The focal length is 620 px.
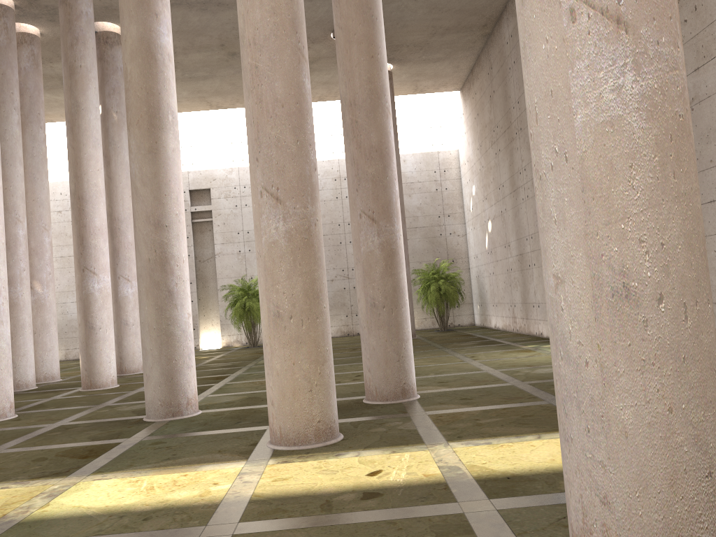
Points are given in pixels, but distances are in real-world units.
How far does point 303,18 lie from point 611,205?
5.48 metres

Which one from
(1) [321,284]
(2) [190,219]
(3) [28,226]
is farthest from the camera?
(2) [190,219]

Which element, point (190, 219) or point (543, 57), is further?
point (190, 219)

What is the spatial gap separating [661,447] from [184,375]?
7932 mm

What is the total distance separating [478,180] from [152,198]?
17986mm

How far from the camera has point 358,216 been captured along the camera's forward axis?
31.2 feet

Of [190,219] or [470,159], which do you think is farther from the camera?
[190,219]

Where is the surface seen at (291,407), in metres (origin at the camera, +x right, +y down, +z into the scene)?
(-0.73, 1.52, 6.81)

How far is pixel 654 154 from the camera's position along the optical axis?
2910mm

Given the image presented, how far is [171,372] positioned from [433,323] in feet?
65.9

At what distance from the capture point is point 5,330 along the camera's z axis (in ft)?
36.6

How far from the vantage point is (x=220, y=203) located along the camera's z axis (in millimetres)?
28653

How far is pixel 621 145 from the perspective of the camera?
9.59 feet

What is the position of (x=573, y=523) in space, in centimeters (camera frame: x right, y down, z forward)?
(111, 131, 318)

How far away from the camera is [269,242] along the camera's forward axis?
22.8ft

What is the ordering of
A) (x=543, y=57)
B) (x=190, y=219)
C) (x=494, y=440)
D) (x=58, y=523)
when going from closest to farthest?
(x=543, y=57)
(x=58, y=523)
(x=494, y=440)
(x=190, y=219)

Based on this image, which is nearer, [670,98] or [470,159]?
[670,98]

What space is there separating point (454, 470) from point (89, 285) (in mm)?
11862

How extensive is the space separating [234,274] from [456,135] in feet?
39.9

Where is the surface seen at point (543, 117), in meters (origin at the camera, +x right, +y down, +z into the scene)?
(0.95, -0.77, 3.18)

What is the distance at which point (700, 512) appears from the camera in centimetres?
283

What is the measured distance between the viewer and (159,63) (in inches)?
386

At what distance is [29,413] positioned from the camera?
11.5 meters
